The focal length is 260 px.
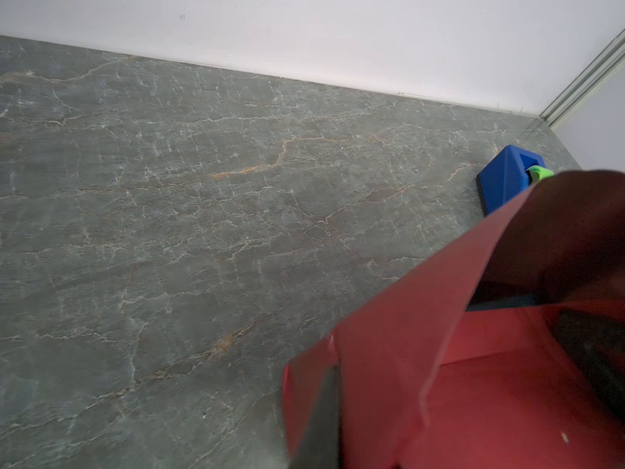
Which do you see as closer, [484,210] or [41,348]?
[41,348]

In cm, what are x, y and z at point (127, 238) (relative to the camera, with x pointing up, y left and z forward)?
(-0.4, 16.4, 25.5)

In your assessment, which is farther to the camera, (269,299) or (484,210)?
(484,210)

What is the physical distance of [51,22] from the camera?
351 millimetres

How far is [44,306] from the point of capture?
0.220 m

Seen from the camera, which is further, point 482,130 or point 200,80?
point 482,130

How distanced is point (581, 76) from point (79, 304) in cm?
90.9

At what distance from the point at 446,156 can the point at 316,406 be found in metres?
0.436

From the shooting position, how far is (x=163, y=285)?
0.241m

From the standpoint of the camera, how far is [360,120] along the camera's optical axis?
41.1cm

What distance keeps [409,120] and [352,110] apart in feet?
0.352

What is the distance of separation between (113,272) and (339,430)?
0.800 feet

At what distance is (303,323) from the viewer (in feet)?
0.807

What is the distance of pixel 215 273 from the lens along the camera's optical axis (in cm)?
25.4

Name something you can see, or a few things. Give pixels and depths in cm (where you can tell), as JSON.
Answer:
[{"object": "paper", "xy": [466, 385]}, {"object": "gift box", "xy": [502, 303]}, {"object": "blue tape dispenser", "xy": [500, 178], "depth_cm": 34.5}]

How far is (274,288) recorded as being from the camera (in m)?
0.257

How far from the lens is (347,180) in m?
0.343

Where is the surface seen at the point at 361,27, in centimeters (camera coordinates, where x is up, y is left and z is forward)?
(29.8, -7.7, 39.7)
